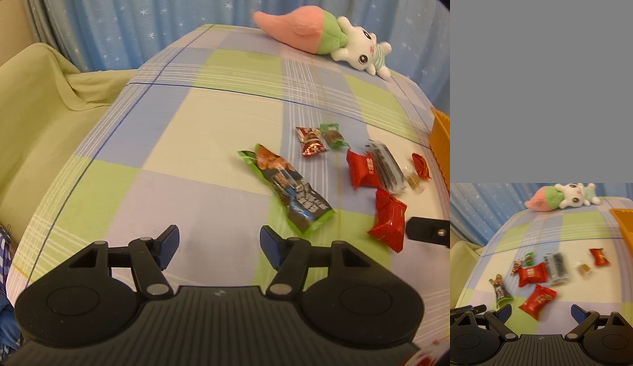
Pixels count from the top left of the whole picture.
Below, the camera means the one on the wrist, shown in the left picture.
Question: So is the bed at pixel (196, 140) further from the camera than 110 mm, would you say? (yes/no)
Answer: Yes

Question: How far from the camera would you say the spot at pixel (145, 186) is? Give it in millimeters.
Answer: Somewhere near 218 mm.

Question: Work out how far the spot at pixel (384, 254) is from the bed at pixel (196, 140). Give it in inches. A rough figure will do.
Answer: About 10 in.

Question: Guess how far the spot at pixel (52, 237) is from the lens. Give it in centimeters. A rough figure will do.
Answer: Looks like 18 cm.

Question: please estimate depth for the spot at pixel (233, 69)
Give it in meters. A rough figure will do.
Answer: I'd estimate 0.36 m.

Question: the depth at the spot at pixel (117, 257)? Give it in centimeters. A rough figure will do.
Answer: I'd say 9 cm.

